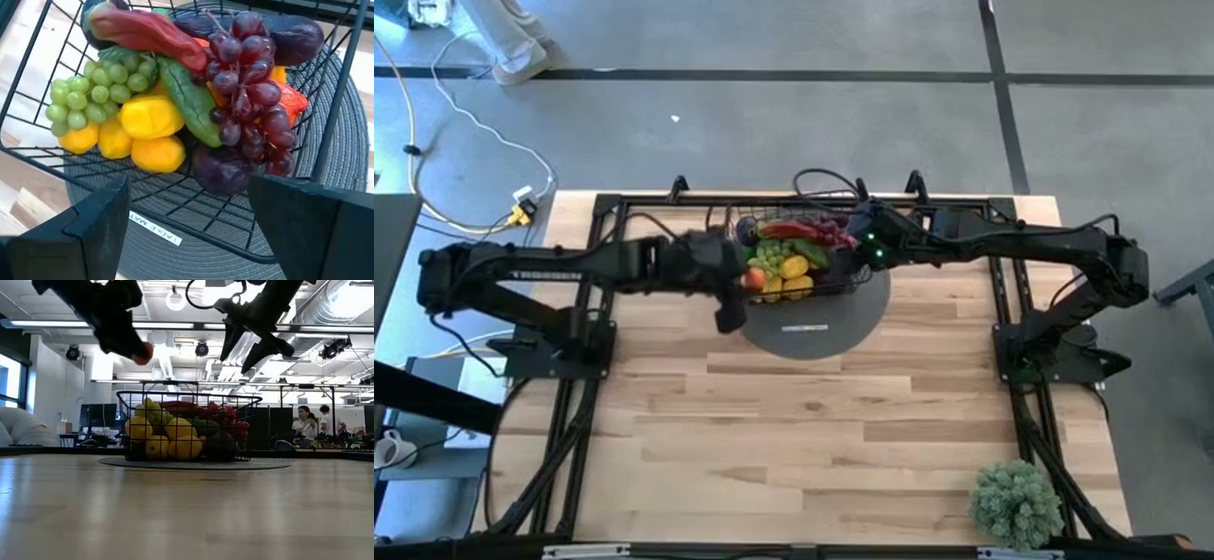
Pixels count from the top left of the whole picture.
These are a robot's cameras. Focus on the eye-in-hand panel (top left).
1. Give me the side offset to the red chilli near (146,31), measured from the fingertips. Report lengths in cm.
Left 2.9 cm.
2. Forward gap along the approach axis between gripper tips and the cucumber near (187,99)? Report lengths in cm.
13.4 cm.
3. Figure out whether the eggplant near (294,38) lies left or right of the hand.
Right.
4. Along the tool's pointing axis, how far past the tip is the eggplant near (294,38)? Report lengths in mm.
137 mm.
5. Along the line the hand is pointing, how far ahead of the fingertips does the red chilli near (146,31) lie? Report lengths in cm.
13.5 cm.
